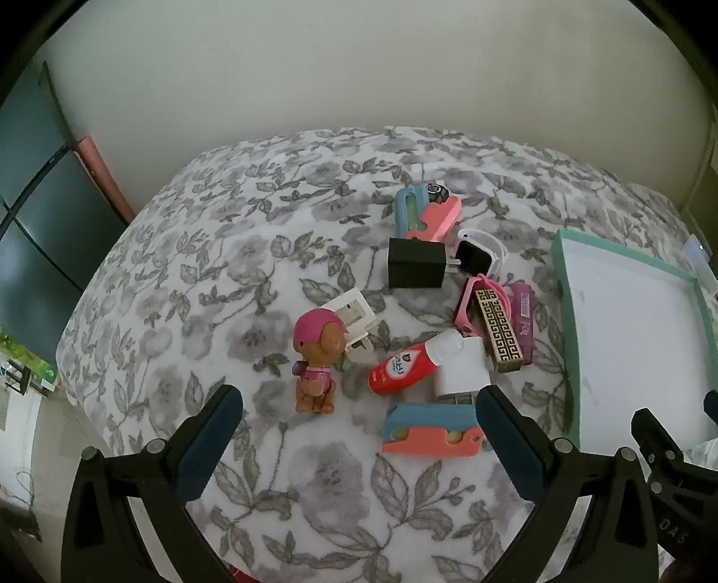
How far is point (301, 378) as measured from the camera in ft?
0.647

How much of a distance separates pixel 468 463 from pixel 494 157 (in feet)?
1.425

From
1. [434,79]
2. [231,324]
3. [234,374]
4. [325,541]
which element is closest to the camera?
[325,541]

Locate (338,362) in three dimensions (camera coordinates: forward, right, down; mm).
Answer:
(231, -17, 46)

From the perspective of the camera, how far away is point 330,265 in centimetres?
28.7

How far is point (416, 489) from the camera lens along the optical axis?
0.545ft

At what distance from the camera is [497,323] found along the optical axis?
0.194m

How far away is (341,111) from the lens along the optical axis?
0.493 meters

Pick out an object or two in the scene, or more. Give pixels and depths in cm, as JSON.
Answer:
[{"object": "blue-and-pink toy", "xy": [431, 431], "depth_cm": 16.4}]

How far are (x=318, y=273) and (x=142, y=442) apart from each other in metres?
0.282

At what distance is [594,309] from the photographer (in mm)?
205

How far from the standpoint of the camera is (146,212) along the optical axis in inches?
19.89

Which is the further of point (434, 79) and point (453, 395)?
point (434, 79)

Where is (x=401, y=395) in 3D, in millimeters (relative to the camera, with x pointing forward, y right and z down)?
(207, 34, 68)

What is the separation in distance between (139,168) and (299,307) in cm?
119.9

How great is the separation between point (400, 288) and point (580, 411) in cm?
19.4

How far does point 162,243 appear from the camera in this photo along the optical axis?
398mm

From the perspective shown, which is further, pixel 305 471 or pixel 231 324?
pixel 231 324
